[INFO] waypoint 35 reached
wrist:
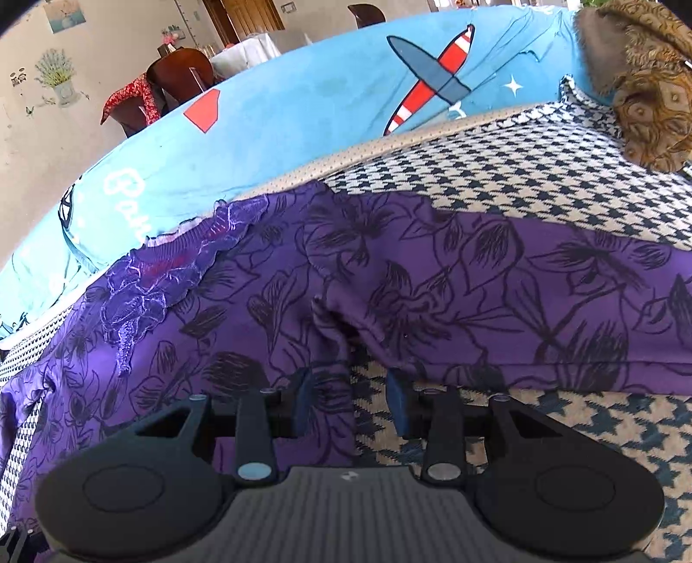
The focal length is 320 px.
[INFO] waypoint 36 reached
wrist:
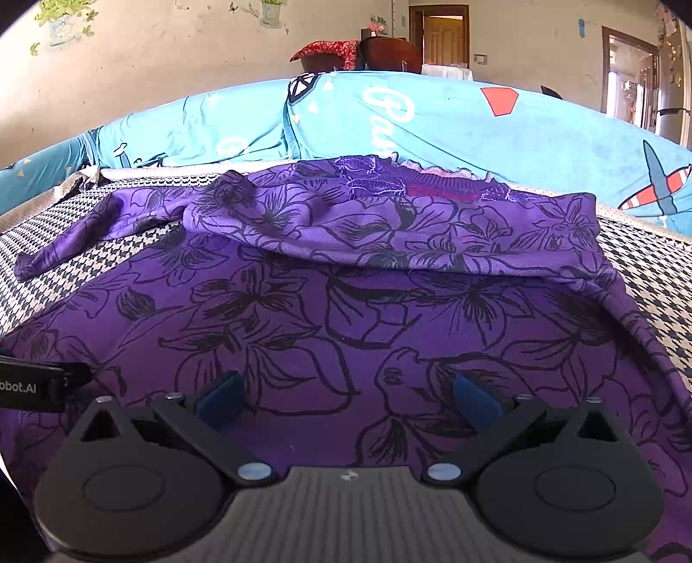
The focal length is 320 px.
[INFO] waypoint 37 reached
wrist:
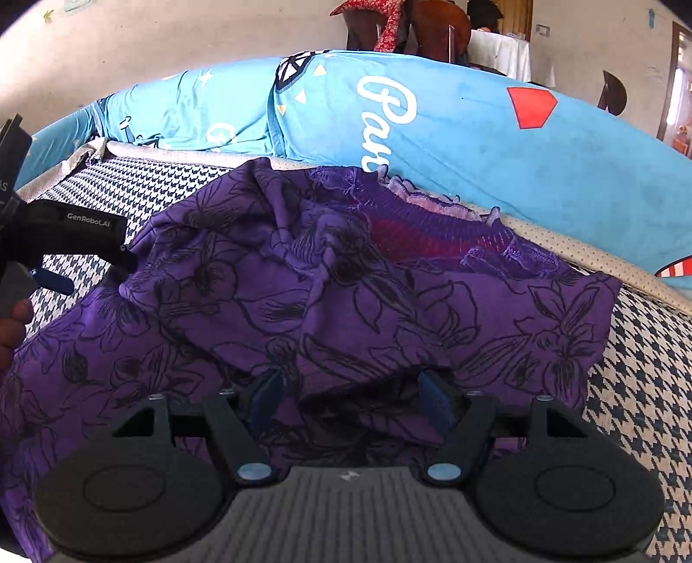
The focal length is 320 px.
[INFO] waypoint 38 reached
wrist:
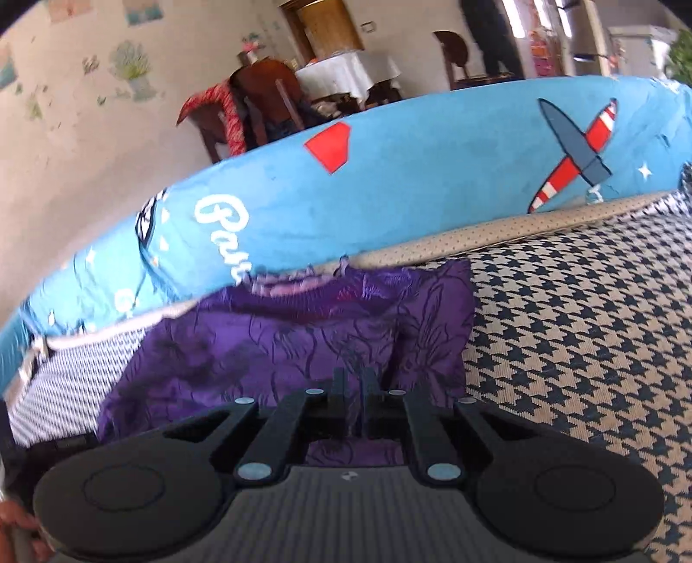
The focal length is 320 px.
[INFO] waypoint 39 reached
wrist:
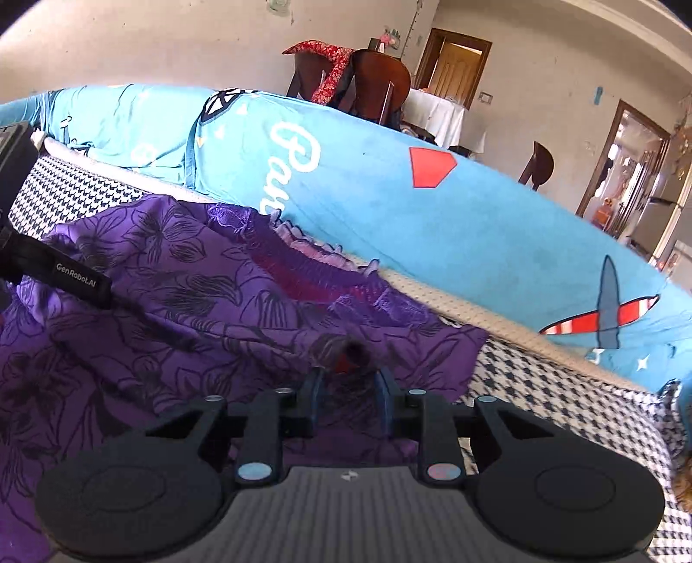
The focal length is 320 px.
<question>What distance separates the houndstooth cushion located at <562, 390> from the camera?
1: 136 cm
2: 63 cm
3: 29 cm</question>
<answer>3</answer>
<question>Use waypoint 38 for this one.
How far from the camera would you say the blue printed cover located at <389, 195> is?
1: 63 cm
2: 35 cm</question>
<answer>2</answer>
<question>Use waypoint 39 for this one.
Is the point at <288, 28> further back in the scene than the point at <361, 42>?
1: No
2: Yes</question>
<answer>1</answer>
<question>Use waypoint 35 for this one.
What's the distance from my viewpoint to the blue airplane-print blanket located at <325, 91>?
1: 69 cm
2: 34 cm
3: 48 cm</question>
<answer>2</answer>
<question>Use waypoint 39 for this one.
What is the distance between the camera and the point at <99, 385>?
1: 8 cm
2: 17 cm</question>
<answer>2</answer>
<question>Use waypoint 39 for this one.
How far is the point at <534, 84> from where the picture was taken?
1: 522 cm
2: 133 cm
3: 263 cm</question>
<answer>3</answer>
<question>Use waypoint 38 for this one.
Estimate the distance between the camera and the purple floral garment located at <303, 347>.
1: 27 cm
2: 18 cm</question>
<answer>1</answer>
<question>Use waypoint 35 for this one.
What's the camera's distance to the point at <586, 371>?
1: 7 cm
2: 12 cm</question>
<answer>2</answer>
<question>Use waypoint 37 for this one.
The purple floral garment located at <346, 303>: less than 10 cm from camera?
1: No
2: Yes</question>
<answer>1</answer>
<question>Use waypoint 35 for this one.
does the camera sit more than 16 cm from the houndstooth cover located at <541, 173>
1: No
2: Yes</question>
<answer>2</answer>
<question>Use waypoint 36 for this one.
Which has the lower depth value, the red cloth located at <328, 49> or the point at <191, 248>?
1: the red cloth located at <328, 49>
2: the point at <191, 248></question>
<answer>2</answer>
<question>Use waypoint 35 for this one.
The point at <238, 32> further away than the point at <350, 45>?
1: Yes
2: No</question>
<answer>1</answer>
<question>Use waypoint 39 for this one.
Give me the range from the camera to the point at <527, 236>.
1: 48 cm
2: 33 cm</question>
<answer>2</answer>
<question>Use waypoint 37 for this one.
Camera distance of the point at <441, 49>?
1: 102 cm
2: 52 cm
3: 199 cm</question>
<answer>1</answer>
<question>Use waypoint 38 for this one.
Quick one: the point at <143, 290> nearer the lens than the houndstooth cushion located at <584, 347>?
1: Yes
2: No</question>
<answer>2</answer>
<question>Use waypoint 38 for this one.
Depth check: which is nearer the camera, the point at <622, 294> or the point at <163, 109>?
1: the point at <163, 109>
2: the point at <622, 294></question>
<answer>2</answer>
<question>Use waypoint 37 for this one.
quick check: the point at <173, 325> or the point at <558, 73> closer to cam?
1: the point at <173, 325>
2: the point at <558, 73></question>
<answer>1</answer>
